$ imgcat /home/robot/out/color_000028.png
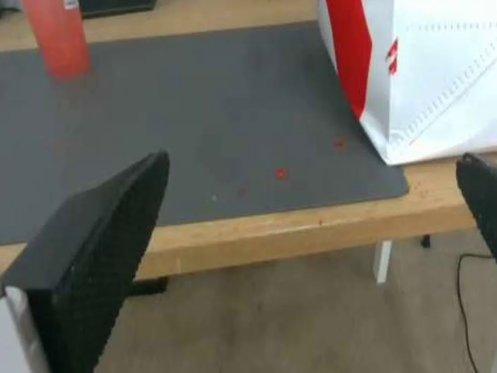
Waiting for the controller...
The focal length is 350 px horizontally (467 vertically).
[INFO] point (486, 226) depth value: 0.102 meters
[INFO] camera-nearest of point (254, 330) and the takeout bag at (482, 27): the takeout bag at (482, 27)
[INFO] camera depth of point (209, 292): 1.180 meters
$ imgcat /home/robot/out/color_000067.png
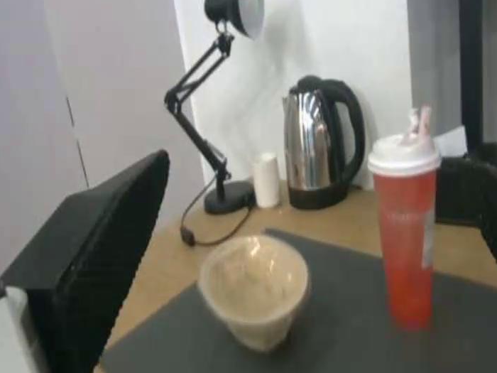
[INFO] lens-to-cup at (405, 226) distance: 0.409 meters
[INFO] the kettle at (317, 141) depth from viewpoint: 0.798 meters
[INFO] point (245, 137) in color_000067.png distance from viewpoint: 1.159 meters
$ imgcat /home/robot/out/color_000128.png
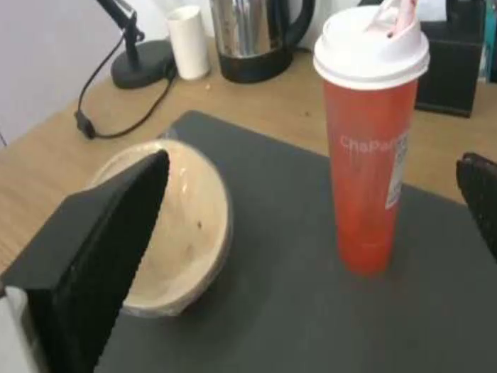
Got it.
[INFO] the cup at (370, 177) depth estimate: 0.281 meters
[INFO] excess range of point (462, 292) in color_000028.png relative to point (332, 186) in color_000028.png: 0.805 meters
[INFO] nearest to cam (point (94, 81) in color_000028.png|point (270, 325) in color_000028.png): point (94, 81) in color_000028.png
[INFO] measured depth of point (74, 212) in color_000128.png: 0.089 meters
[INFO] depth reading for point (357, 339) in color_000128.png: 0.312 meters
